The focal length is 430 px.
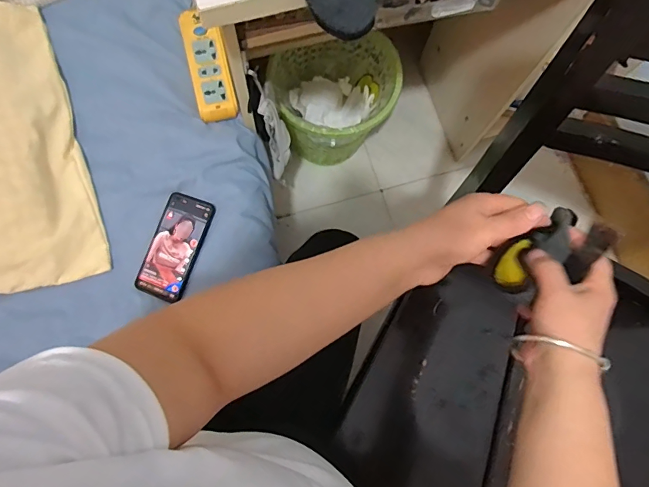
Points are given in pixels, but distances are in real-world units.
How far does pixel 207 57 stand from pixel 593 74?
51.5 centimetres

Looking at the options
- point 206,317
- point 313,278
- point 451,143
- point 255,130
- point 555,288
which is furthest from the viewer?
point 451,143

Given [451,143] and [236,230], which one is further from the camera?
[451,143]

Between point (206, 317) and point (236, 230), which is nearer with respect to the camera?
point (206, 317)

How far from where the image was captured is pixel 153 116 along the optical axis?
2.191 ft

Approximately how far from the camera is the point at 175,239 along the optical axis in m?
0.62

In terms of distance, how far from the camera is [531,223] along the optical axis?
374 mm

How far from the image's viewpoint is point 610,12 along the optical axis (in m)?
0.31

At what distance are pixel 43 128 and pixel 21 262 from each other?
0.648ft

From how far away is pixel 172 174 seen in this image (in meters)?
0.64

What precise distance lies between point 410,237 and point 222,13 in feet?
0.86

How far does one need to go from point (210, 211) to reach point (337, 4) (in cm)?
34.4

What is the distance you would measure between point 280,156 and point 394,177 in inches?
18.79

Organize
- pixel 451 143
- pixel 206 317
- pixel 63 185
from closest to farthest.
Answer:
pixel 206 317 → pixel 63 185 → pixel 451 143

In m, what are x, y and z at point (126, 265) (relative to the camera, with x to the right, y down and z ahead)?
(-0.292, 0.032, 0.620)

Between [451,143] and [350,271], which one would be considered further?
[451,143]

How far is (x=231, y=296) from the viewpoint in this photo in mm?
312

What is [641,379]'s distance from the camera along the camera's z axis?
641mm

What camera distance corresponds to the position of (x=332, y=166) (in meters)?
1.13

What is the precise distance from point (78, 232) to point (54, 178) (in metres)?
0.09

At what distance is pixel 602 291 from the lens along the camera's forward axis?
0.39 m

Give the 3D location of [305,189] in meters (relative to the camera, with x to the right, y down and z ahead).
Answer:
(-0.050, -0.137, 1.112)

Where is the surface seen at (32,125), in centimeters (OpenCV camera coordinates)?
(-42.1, -17.0, 59.7)
